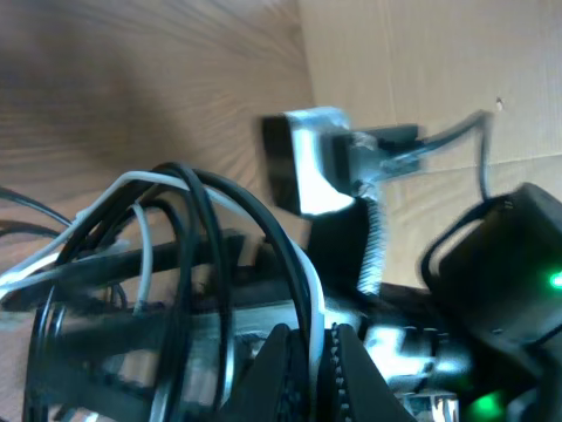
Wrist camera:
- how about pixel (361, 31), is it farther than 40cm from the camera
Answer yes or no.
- Yes.
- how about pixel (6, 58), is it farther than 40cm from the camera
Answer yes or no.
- No.
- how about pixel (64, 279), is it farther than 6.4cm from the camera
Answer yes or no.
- Yes.
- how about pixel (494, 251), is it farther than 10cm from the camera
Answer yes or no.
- Yes.
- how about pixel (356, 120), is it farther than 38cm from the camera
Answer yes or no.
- Yes.
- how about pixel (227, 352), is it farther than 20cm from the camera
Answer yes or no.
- No.
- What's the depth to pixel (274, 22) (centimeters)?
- 68.8cm.
